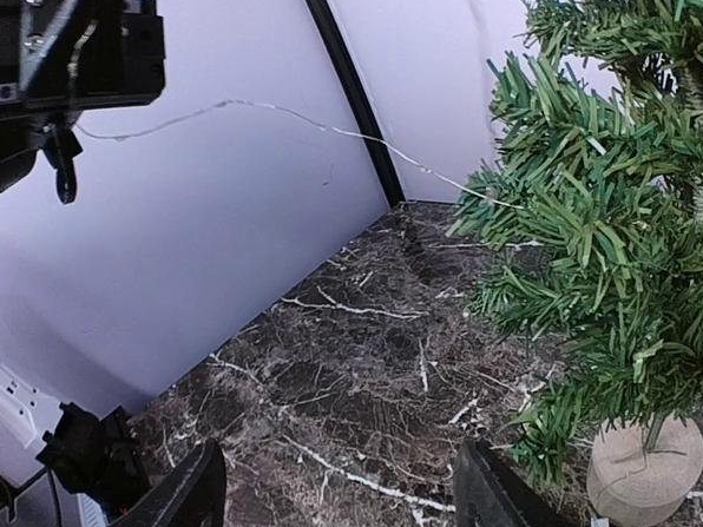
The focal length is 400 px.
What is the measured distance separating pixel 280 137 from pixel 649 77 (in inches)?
26.78

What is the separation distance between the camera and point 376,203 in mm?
907

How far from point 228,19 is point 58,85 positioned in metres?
0.627

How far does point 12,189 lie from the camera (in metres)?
0.445

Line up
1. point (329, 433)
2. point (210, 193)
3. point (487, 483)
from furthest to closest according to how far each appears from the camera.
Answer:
point (210, 193), point (329, 433), point (487, 483)

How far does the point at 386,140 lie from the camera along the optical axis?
85.3 centimetres

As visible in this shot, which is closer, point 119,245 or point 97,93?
point 97,93

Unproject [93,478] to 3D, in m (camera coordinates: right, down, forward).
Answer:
(-0.299, 0.253, 0.360)

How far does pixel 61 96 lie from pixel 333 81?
727 millimetres

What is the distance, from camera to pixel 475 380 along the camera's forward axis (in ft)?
1.357

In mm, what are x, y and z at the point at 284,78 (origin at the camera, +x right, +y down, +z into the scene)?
(-125, -353, 710)

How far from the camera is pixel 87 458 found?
353 millimetres

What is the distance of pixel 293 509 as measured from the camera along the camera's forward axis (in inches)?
13.83

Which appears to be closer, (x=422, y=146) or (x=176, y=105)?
(x=176, y=105)

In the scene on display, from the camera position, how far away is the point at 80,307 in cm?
54.0

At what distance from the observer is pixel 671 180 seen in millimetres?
121

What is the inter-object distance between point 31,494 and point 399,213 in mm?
889

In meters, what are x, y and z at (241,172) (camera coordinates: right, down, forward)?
(-0.196, -0.162, 0.689)

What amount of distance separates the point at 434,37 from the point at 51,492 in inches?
39.11

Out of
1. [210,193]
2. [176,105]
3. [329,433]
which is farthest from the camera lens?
[210,193]

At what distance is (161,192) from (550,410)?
63.1 centimetres

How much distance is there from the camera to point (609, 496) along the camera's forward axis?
0.722 feet

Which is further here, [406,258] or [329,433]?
[406,258]
